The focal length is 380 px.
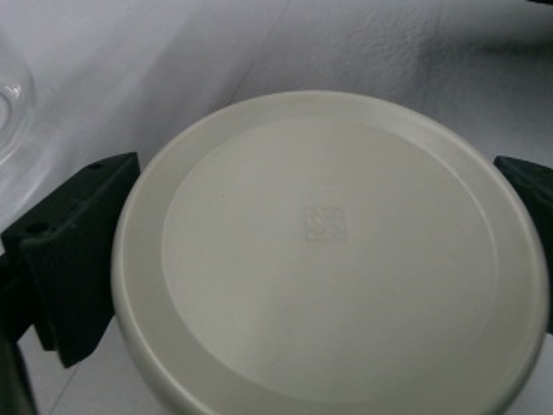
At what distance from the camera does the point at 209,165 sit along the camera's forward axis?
0.081 meters

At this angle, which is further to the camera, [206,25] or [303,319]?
[206,25]

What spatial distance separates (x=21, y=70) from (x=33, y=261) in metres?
0.188

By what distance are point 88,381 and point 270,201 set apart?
9.3 cm

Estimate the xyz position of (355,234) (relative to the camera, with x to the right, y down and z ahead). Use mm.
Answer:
(15, 5, 73)

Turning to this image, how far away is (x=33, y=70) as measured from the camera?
203 millimetres

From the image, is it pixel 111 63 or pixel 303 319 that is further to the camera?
pixel 111 63

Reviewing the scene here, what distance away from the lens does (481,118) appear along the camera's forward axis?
7.24 inches

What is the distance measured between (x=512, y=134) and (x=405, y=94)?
5.5cm

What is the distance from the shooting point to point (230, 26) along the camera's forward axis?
22.6 centimetres

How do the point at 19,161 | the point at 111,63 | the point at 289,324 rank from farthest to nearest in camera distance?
the point at 111,63 > the point at 19,161 > the point at 289,324

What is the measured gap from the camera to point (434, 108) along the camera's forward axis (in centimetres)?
18.8

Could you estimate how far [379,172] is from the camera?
0.080 meters

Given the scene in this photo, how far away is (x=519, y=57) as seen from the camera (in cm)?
21.0

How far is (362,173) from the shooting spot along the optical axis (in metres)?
0.080

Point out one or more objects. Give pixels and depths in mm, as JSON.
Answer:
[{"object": "round cream lid", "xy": [330, 260], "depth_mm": 70}]

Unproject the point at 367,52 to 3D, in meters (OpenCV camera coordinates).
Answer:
(0.052, -0.088, 0.211)

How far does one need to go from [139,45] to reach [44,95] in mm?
57
